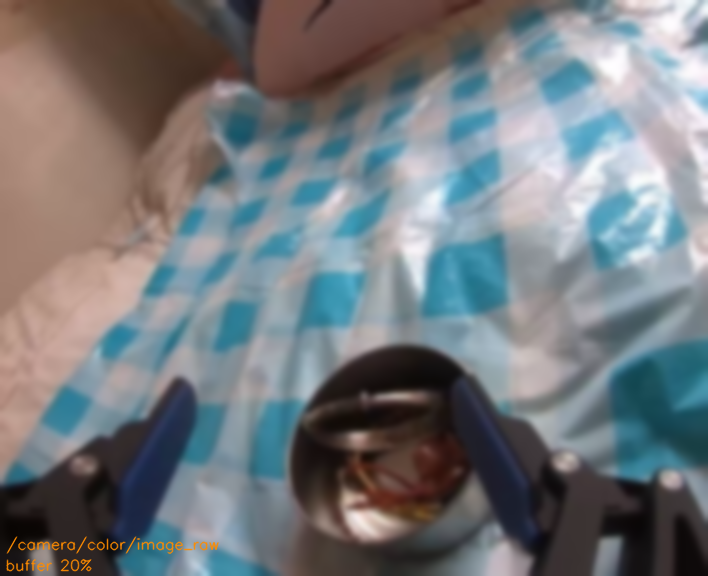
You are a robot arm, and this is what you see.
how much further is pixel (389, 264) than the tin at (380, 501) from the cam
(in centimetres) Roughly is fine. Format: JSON {"estimate_cm": 11}
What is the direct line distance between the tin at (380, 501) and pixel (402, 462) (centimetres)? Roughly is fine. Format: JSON {"estimate_cm": 2}
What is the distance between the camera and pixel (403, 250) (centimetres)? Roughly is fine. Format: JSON {"estimate_cm": 29}
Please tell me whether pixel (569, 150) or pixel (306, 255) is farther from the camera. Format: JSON {"estimate": "pixel (306, 255)"}
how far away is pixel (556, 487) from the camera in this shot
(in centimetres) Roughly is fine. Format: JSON {"estimate_cm": 7}
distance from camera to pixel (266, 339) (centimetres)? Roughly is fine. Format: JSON {"estimate_cm": 31}
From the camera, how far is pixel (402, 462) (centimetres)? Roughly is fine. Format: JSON {"estimate_cm": 18}
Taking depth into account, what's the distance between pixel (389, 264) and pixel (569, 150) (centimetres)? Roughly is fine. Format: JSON {"estimate_cm": 16}
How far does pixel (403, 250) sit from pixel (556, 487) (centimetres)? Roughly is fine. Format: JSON {"estimate_cm": 23}
